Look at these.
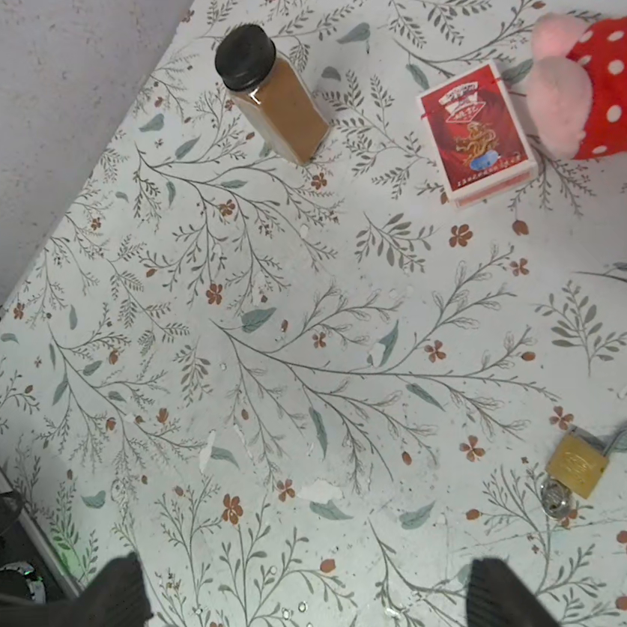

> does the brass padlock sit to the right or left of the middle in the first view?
right
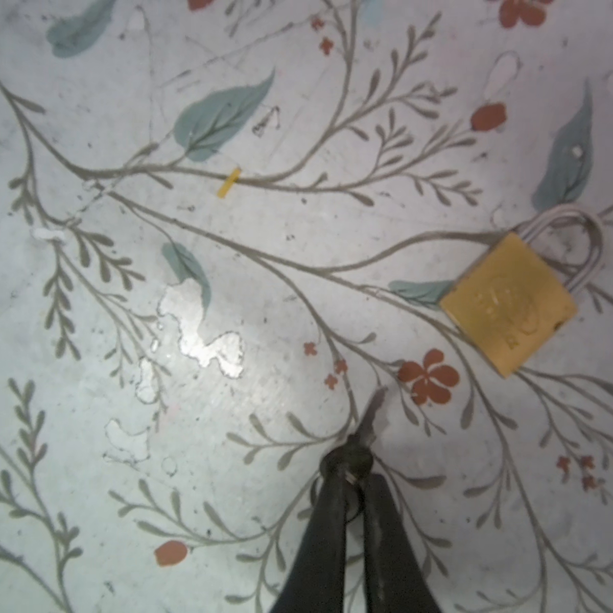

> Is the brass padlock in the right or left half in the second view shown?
right
